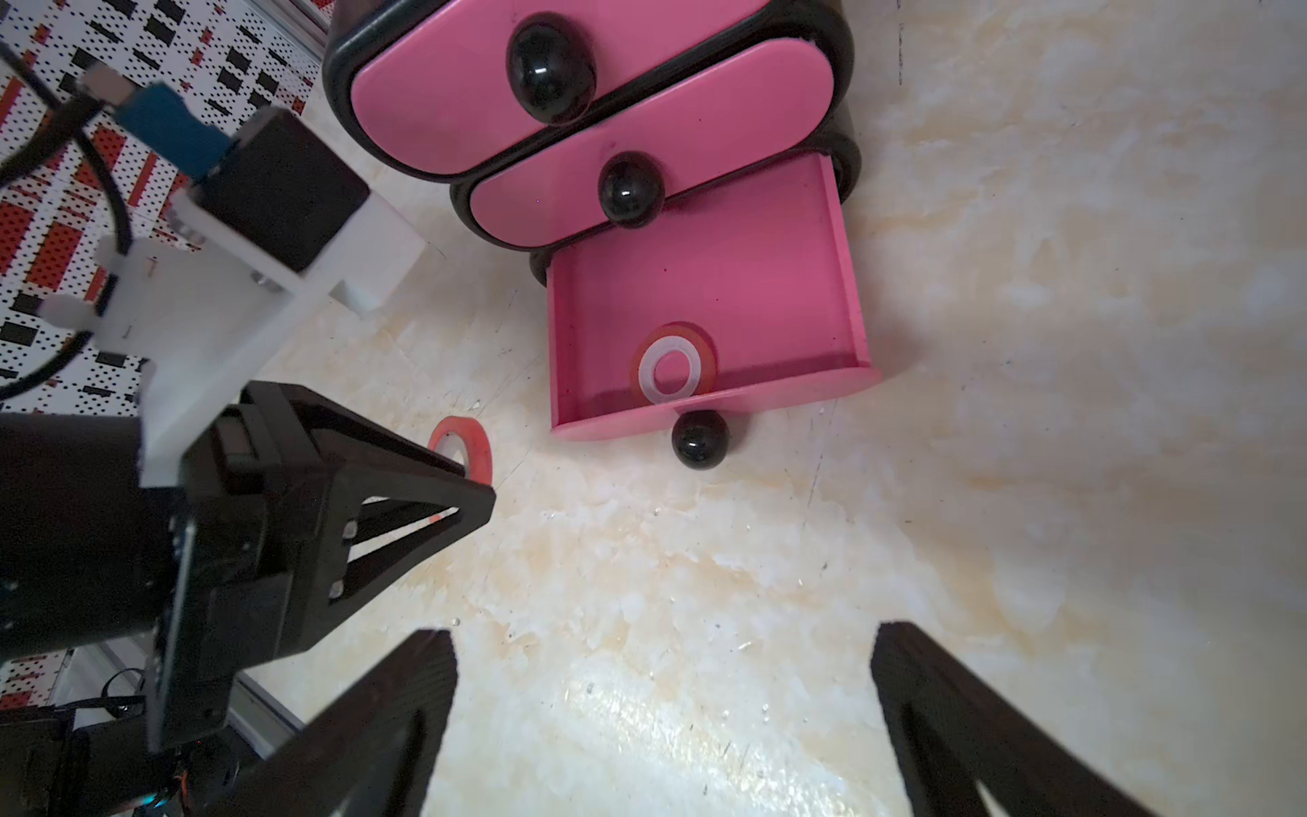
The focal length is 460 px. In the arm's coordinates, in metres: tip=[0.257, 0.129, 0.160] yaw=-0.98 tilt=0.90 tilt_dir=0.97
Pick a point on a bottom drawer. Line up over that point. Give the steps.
Bottom drawer: at (737, 267)
Going straight down, the gripper lands at: (789, 618)
Gap right in the image ~ -0.012 m
Gap up in the image ~ 0.184 m
Image right, in the arm's axes = (cos(yaw), sin(yaw)) = (cos(-0.98), sin(-0.98)) = (0.557, -0.830)
Image up, in the arm's axes = (-sin(yaw), cos(yaw)) = (0.830, 0.557)
Move = gap right * image right + gap up * image up = -0.012 * (0.557, -0.830) + 0.184 * (0.830, 0.557) = (0.146, 0.112) m
Goal = tip + move = (0.257, 0.129) + (0.146, 0.112) = (0.403, 0.241) m
Length of the move = sqrt(0.146**2 + 0.112**2) = 0.184 m
Lined up already (within 0.02 m)? 0.184 >= 0.02, so no
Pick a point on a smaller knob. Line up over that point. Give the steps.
Smaller knob: at (633, 191)
Going straight down, the gripper lands at: (789, 618)
Gap right in the image ~ -0.037 m
Gap up in the image ~ 0.173 m
Image right, in the arm's axes = (cos(yaw), sin(yaw)) = (cos(-0.98), sin(-0.98)) = (0.557, -0.830)
Image up, in the arm's axes = (-sin(yaw), cos(yaw)) = (0.830, 0.557)
Move = gap right * image right + gap up * image up = -0.037 * (0.557, -0.830) + 0.173 * (0.830, 0.557) = (0.123, 0.127) m
Goal = tip + move = (0.257, 0.129) + (0.123, 0.127) = (0.380, 0.256) m
Length of the move = sqrt(0.123**2 + 0.127**2) = 0.177 m
Lined up already (within 0.02 m)? 0.177 >= 0.02, so no
